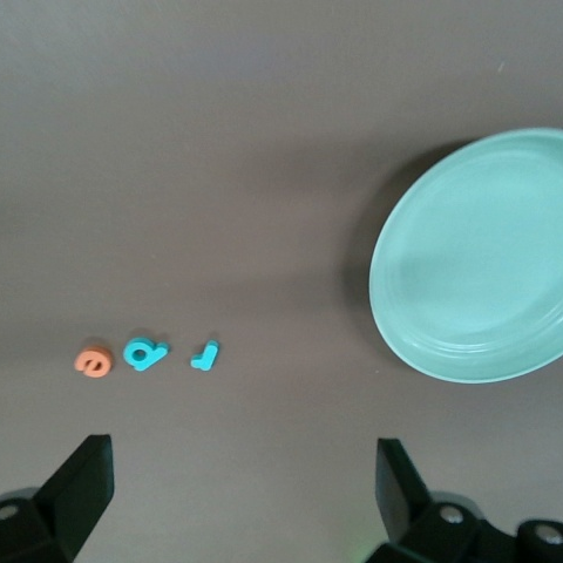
Looking through the gripper camera, what's the vertical distance between the gripper's aim line and the plate located at (504, 252)? Measure in centimetres. Reply in plain English. Moving 6.2 cm up aligns it.
left or right for the plate located at (504, 252)
Reply in plain English. Hmm, right.
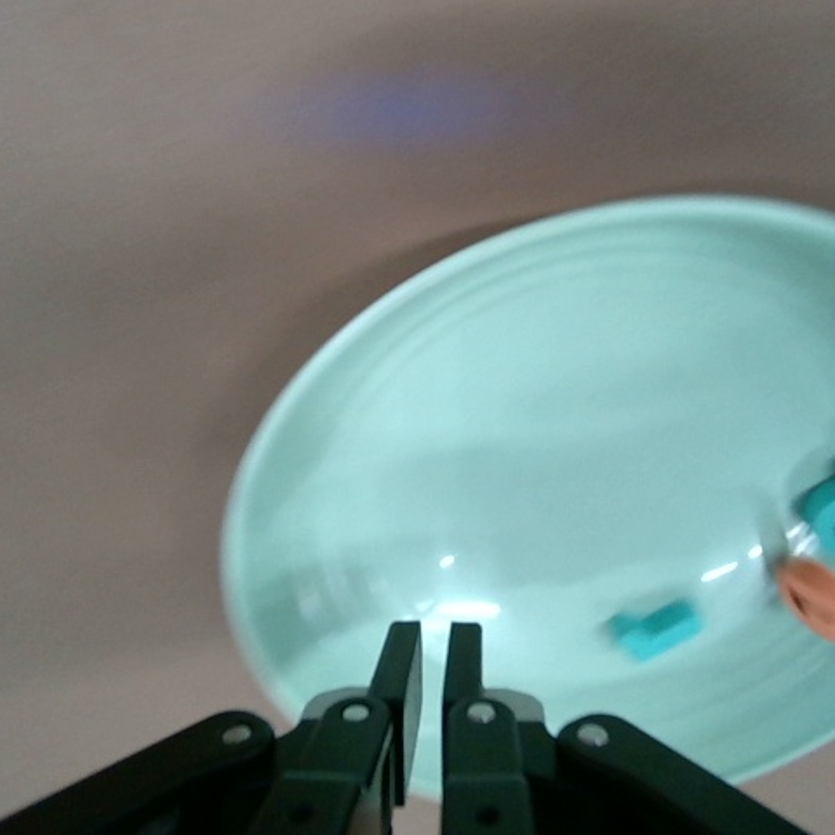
Looking through the gripper camera, what's the vertical distance between the gripper's aim line and the green plate located at (618, 402)? Measure in centimetres. Reply in plain English. Moving 6.3 cm up aligns it.
left or right for the green plate located at (618, 402)
Reply in plain English. Hmm, right.
